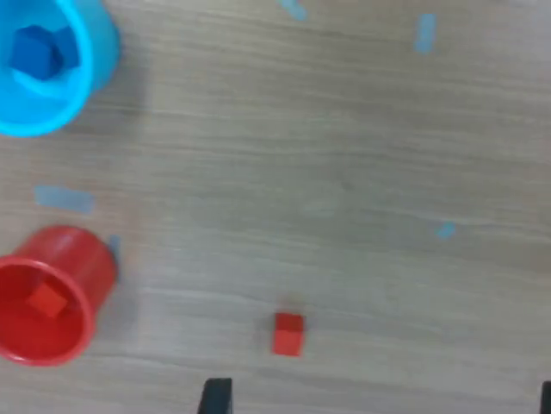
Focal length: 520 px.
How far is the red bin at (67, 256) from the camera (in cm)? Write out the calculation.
Actual size ≈ 10.6 cm
Edge pixels: (58, 226), (58, 364)
Apparent size = 364 − 226 = 138 px
Distance = focal length × actual size ÷ apparent size = 520 × 10.6 ÷ 138 = 39.9 cm
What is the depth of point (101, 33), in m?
0.335
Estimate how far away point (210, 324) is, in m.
0.470
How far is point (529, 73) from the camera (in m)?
0.370
